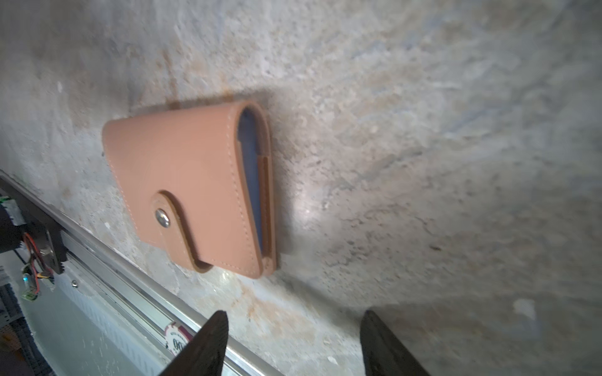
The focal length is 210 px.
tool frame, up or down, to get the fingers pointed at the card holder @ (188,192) The gripper should go up.
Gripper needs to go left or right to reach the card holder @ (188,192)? Going by the photo, left.
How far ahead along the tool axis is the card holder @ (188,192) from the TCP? About 0.025 m along the axis.
